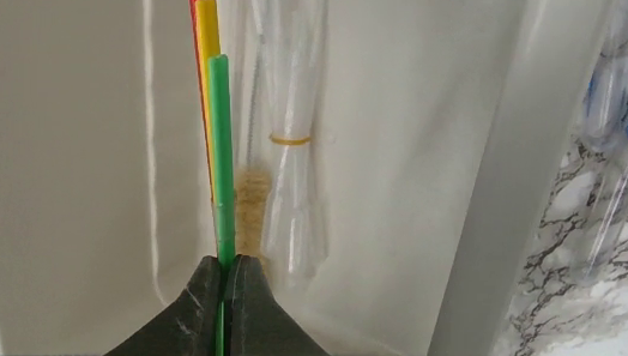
From the viewpoint of this shot, is the point at (139, 16) under 40 centimeters away? (yes/no) yes
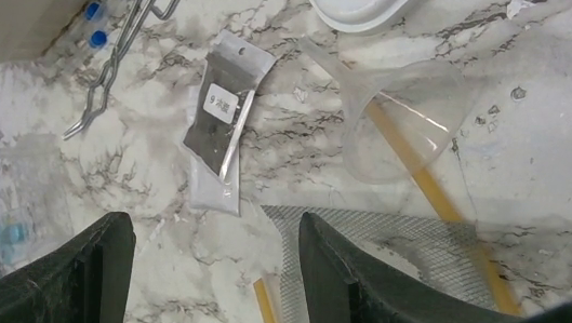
From the viewpoint of this shot, is the point at (119, 79) under 21 centimeters away? (yes/no) no
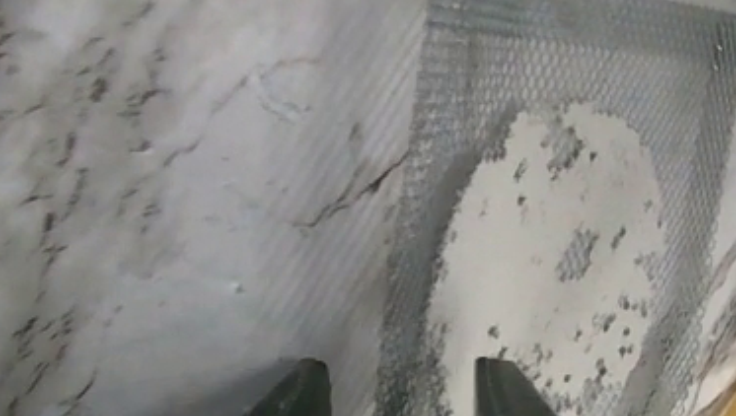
From the viewpoint of this shot, is the point at (322, 83) under 30 centimeters away? (yes/no) yes
